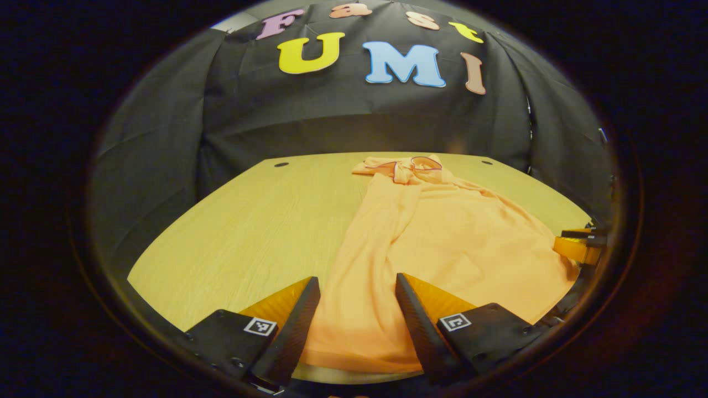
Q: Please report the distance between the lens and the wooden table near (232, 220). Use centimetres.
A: 28.3 cm
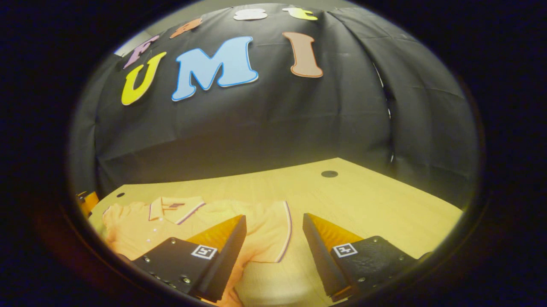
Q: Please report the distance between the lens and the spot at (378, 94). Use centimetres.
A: 45.6 cm
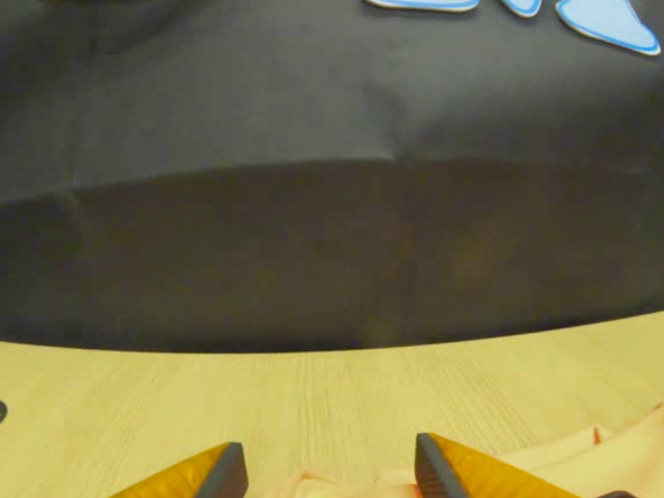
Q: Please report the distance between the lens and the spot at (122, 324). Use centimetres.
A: 33.2 cm
